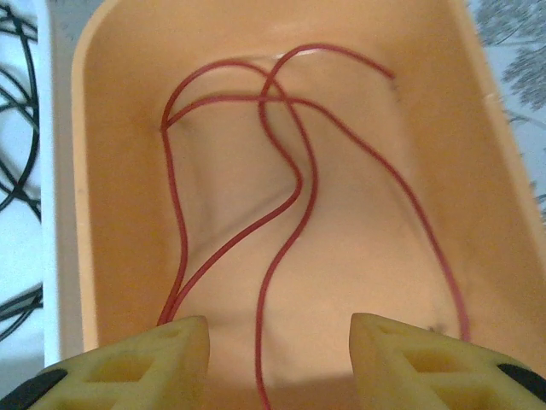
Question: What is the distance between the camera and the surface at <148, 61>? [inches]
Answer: Approximately 6.6 inches.

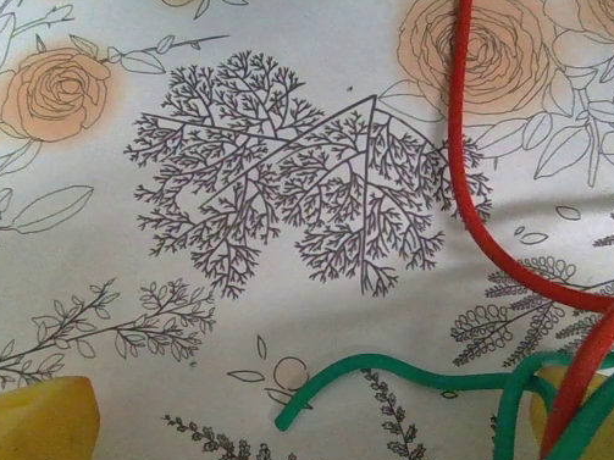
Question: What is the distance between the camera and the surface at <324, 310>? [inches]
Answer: Approximately 4.1 inches.

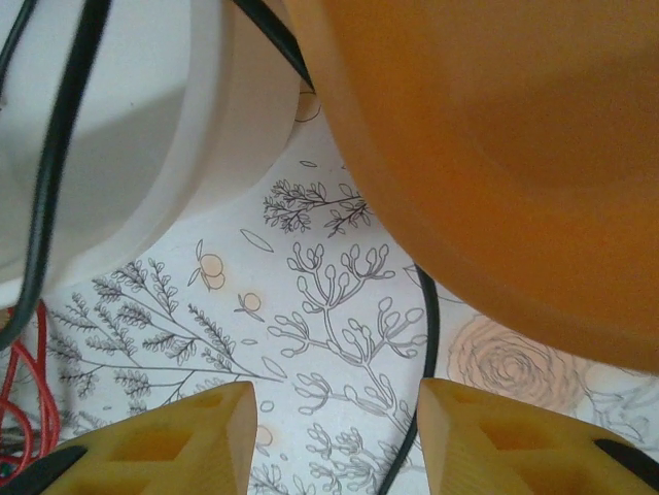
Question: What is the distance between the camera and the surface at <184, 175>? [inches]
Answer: Approximately 2.7 inches.

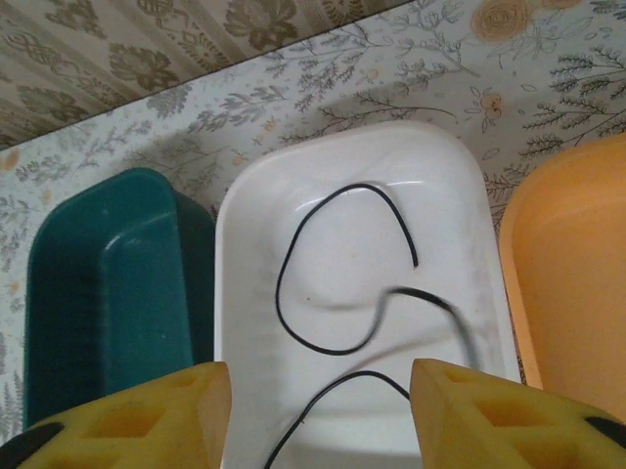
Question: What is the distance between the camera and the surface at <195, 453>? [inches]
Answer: Approximately 2.7 inches.

